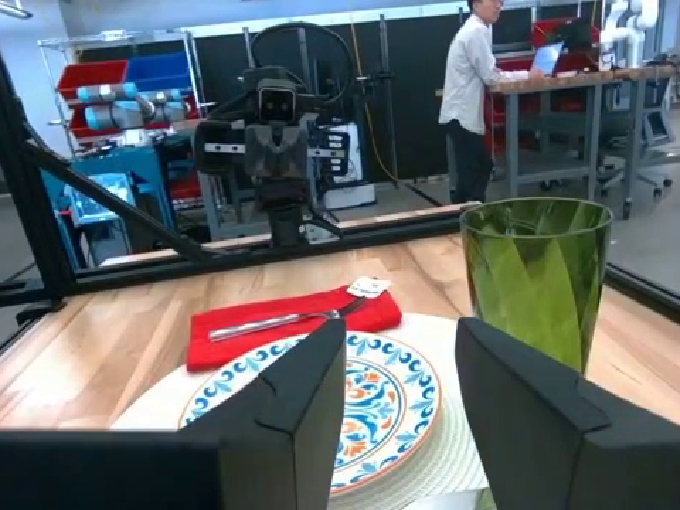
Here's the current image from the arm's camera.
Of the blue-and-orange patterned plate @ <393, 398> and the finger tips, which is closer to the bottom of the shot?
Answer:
the blue-and-orange patterned plate @ <393, 398>
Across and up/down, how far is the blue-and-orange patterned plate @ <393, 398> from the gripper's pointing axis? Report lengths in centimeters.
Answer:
right by 1.8 cm, down by 17.7 cm
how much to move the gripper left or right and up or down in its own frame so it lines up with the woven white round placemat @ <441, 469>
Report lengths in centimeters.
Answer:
right by 4.5 cm, down by 18.0 cm
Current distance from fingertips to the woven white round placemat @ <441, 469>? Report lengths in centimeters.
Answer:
23.0 cm
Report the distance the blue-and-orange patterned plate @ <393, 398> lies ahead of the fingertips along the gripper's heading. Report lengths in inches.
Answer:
8.1 in
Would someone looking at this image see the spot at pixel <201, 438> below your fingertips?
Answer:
yes
